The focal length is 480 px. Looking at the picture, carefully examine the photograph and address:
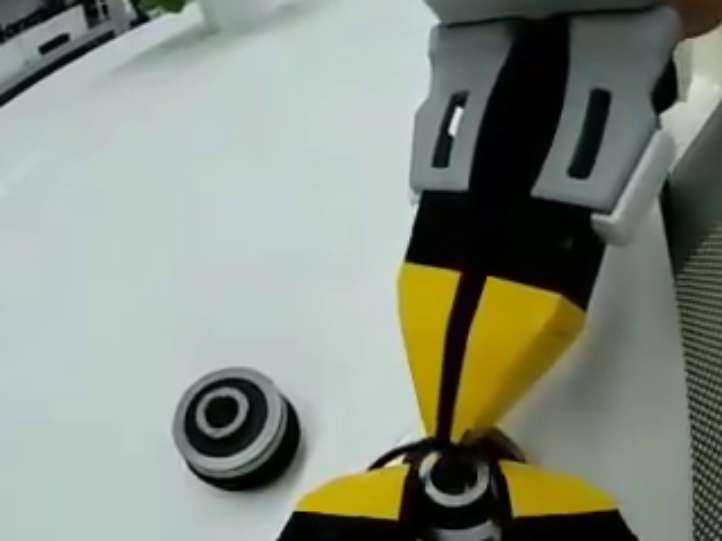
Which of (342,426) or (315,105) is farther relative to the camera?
(315,105)

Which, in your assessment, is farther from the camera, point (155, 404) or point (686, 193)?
point (686, 193)

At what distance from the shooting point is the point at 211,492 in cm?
15.0

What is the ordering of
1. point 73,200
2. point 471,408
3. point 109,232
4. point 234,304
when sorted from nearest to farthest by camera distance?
point 471,408 < point 234,304 < point 109,232 < point 73,200

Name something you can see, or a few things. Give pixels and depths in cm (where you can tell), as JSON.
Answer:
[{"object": "thin black rubber ring", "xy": [422, 451]}, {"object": "small metal wheel", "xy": [453, 519], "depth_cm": 11.6}]

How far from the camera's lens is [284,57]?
51.3cm

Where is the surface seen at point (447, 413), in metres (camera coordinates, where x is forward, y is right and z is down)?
(0.121, 0.022, 0.038)

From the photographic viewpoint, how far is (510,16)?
12.5 centimetres

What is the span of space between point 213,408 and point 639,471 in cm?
14.1

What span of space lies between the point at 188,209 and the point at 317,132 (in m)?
0.110

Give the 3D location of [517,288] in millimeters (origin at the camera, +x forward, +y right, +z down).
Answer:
(108, 36, 4)

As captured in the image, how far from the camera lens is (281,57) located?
1.686 ft

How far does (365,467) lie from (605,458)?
0.078 metres

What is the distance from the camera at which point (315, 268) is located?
22.6cm

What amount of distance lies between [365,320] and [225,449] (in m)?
0.081

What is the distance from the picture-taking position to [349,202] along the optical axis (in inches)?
10.31

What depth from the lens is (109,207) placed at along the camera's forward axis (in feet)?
1.041

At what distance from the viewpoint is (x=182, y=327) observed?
0.698 ft
